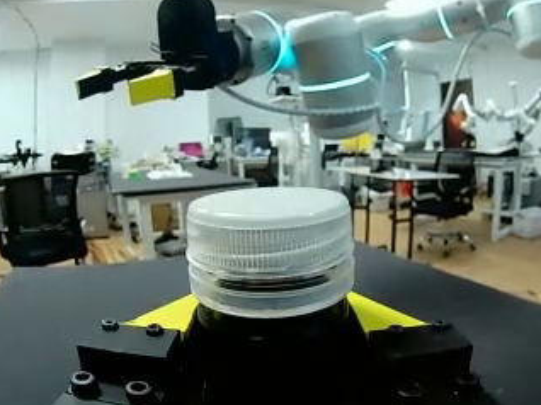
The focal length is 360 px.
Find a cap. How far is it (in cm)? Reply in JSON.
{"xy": [269, 244], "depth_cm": 8.3}
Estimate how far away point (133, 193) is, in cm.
140.1
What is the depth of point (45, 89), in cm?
320.3
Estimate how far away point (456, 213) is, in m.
2.809
